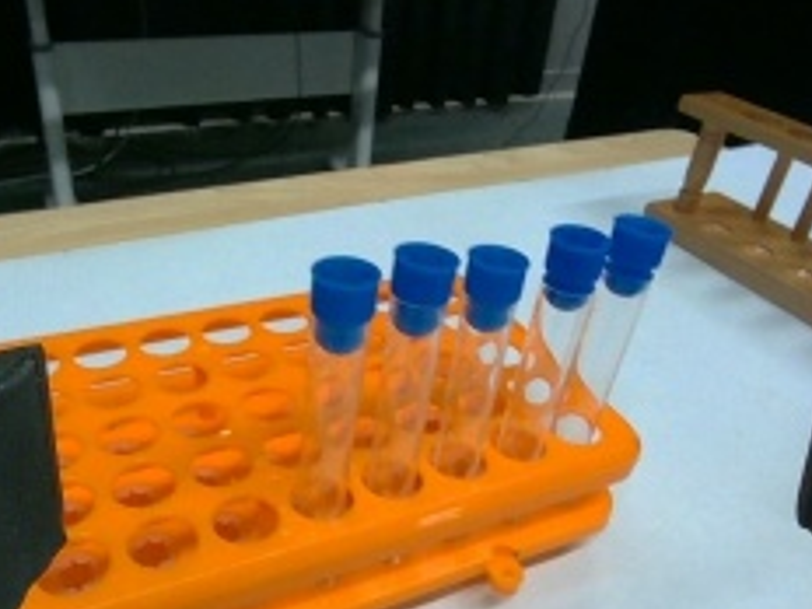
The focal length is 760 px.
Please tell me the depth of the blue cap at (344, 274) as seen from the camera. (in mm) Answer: 179 mm
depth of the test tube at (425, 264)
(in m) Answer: 0.184 m
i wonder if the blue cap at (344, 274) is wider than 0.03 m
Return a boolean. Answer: false
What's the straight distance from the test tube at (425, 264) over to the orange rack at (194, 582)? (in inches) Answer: 3.9 in
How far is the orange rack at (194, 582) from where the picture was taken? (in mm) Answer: 191 mm
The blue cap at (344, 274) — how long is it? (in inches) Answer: 0.9 in
